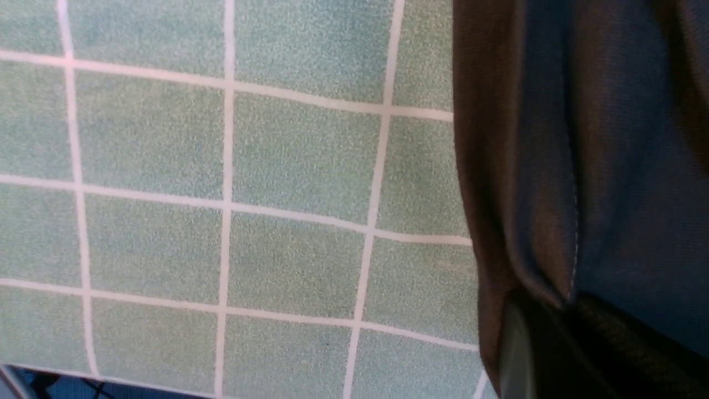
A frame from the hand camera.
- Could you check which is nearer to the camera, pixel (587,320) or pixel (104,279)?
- pixel (587,320)
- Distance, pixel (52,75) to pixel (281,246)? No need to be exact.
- 90 millimetres
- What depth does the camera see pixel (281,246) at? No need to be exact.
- 176 millimetres
